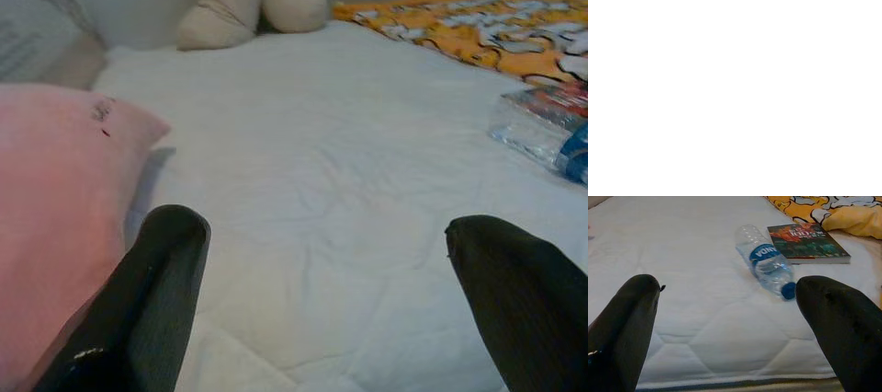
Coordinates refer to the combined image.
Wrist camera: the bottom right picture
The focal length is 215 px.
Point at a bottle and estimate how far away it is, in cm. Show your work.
Location: (765, 260)
Opposite edges: (752, 274), (780, 252)
Span in pixels = √((780 − 752)² + (274 − 252)²) = 36 px
Actual span ≈ 6.6 cm
Depth = focal length × actual span ÷ span in pixels = 215 × 6.6 ÷ 36 = 39.4 cm
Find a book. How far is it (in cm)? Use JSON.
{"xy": [807, 243], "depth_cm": 49.0}
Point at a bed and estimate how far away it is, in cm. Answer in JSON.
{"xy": [692, 272], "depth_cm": 44.8}
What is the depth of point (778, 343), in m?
0.322
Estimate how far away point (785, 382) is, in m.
0.324
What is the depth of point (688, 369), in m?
0.317
